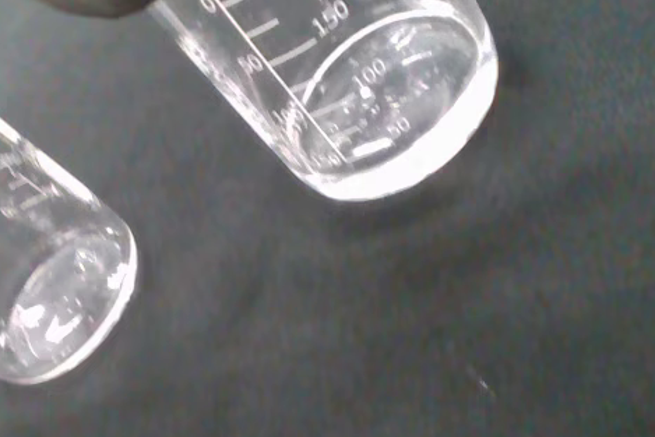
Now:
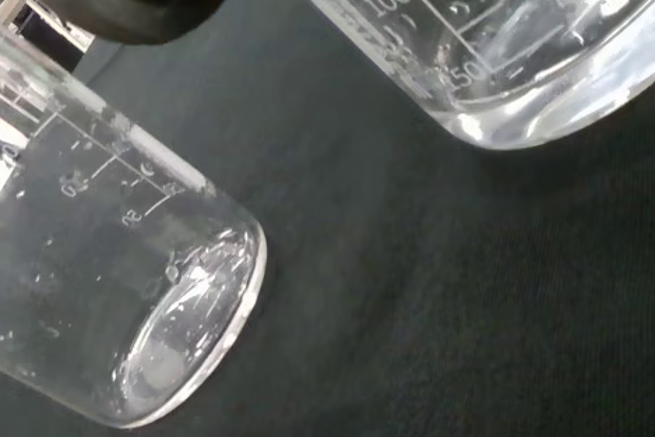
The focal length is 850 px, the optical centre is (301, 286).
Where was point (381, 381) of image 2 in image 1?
[250, 357]
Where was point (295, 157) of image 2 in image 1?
[148, 168]
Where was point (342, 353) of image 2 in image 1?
[217, 335]
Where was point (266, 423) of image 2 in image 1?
[159, 383]
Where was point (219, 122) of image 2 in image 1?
[57, 113]
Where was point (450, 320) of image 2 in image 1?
[296, 318]
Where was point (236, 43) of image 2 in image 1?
[60, 33]
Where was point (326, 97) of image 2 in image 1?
[170, 118]
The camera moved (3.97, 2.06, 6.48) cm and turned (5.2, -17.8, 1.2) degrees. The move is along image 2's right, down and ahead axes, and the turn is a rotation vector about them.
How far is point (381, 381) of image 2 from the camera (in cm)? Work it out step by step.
In image 1: (250, 357)
Lens distortion: small
With the camera's turn undone = (250, 357) rotated by (-5.2, 17.8, -1.2) degrees = (522, 438)
Disparity in x = 522 - 381 = 141 px
Pixels from centre = 522 - 301 = 221 px
Depth = (focal length * move right - pixels from centre * move ahead) / disparity = (850 * 3.97 - 221 * 6.48) / 141 = (3374.5 - 1432.08) / 141 = 1942.42 / 141 = 13.8 cm
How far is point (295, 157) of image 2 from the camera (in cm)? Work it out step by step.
In image 1: (148, 168)
Lens distortion: small
With the camera's turn undone = (148, 168) rotated by (-5.2, 17.8, -1.2) degrees = (413, 247)
Disparity in x = 413 - 295 = 118 px
Pixels from centre = 413 - 301 = 112 px
Depth = (focal length * move right - pixels from centre * move ahead) / disparity = (850 * 3.97 - 112 * 6.48) / 118 = (3374.5 - 725.76) / 118 = 2648.74 / 118 = 22.4 cm
